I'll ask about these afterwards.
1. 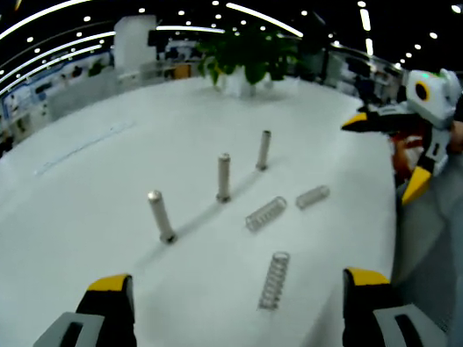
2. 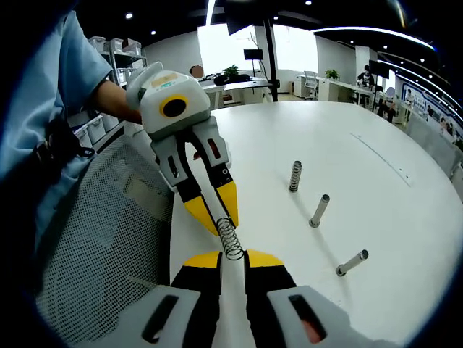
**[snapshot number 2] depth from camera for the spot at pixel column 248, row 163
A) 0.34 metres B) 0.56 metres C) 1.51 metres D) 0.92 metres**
A

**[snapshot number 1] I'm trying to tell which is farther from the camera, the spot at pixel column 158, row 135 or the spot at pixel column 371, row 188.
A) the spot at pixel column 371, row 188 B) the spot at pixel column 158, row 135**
B

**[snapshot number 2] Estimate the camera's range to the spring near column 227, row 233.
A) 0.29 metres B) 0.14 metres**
B

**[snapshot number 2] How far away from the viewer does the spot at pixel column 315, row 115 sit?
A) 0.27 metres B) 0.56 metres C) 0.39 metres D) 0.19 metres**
B

